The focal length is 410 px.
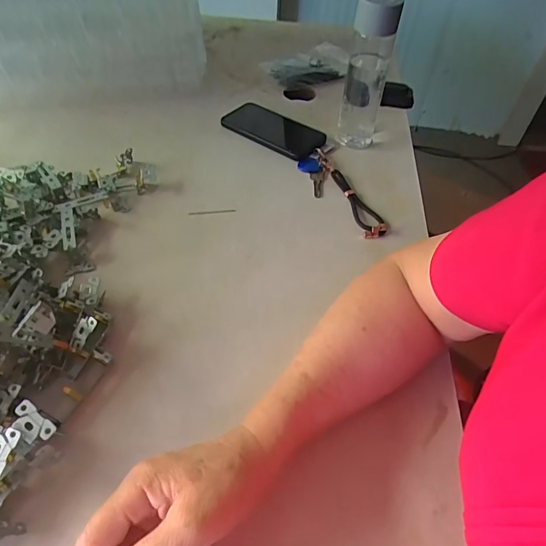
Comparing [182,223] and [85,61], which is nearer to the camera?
[182,223]

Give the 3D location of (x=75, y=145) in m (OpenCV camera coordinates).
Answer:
(-0.350, -0.226, 0.734)

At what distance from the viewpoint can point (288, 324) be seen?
17.48 inches

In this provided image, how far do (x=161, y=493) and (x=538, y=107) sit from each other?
2.228 meters

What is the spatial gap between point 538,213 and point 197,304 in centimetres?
32.7

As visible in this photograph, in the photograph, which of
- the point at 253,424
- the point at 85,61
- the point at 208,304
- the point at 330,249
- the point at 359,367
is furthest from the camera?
the point at 85,61

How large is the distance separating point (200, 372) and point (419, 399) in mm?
209

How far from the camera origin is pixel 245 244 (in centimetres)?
52.7

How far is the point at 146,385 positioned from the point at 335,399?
0.595ft

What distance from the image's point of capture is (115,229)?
0.521 metres

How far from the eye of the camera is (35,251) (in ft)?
1.505

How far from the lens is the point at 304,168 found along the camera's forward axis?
0.622m

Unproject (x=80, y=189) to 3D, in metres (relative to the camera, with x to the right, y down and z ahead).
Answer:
(-0.252, -0.109, 0.542)

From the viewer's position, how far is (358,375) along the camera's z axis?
13.38 inches

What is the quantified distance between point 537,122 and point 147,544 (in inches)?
91.58

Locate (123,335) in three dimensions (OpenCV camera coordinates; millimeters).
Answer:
(-153, 64, 426)

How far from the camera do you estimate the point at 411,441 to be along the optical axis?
0.364 metres

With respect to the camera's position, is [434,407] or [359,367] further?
[434,407]

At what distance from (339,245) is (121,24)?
1.450 feet

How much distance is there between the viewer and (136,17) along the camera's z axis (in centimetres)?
58.9

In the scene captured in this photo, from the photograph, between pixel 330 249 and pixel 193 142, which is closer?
pixel 330 249

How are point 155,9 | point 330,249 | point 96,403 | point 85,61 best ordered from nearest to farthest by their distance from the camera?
1. point 96,403
2. point 330,249
3. point 155,9
4. point 85,61

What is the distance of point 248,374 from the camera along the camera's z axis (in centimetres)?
40.3
